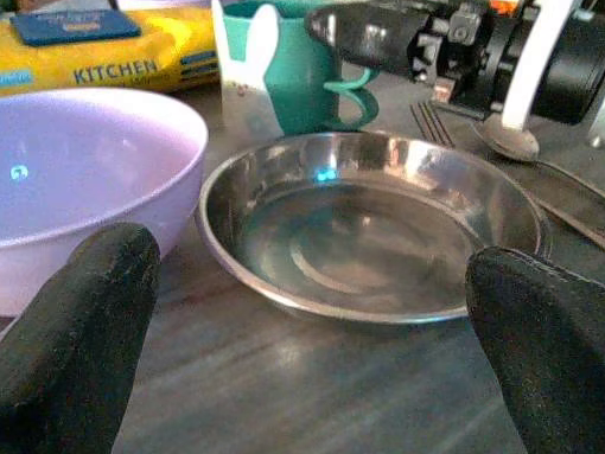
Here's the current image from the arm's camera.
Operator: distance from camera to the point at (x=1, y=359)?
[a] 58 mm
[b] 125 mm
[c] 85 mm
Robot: a
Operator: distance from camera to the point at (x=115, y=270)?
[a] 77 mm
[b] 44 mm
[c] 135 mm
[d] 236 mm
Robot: a
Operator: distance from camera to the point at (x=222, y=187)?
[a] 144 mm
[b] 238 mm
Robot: b
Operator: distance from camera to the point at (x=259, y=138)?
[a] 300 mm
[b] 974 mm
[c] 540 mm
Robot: a
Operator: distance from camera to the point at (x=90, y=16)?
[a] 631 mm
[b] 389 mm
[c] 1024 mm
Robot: b
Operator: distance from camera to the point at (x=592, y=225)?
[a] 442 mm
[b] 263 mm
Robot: b
